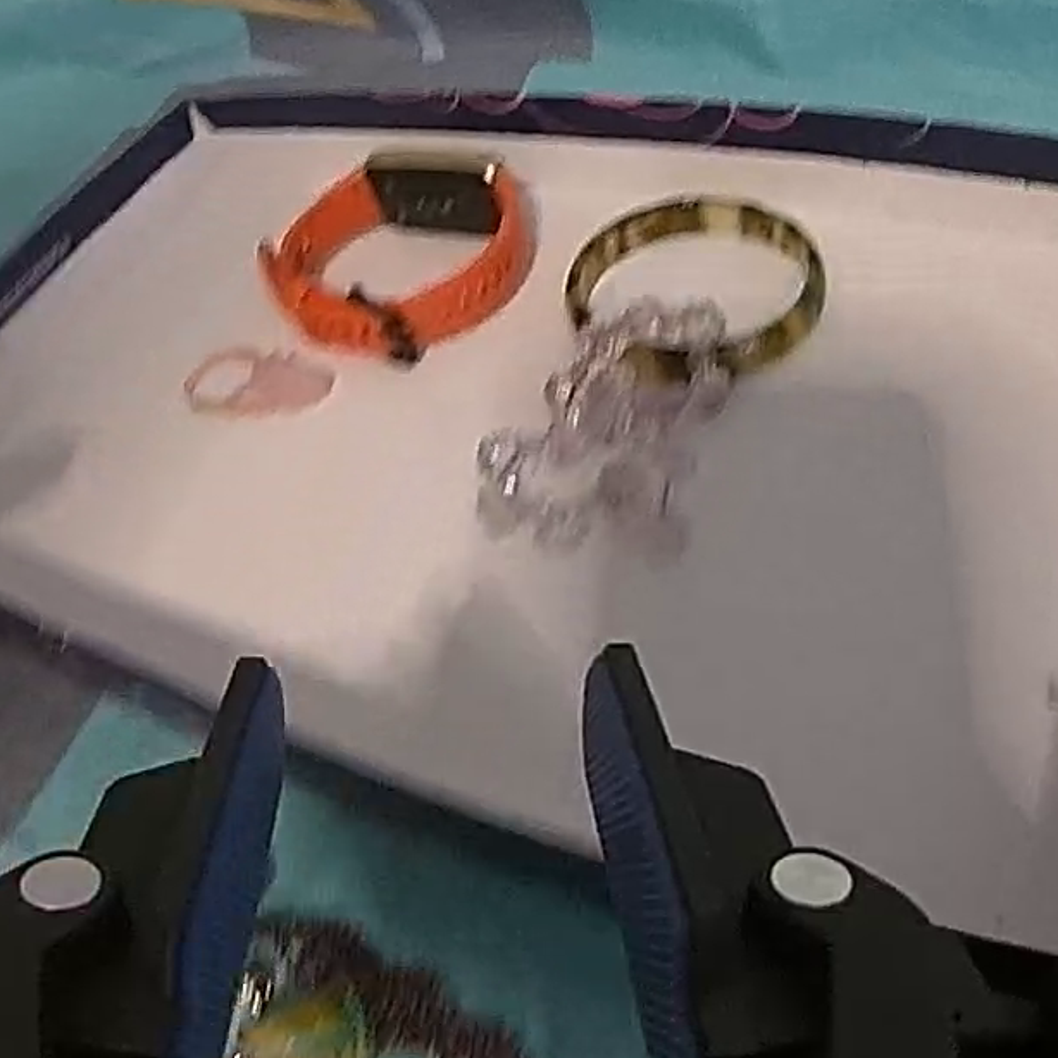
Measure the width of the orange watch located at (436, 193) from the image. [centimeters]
7
